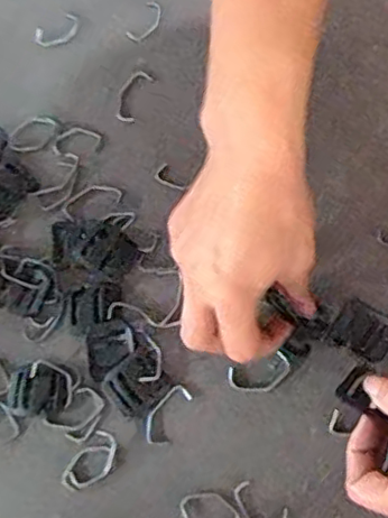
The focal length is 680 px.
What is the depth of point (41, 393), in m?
0.400
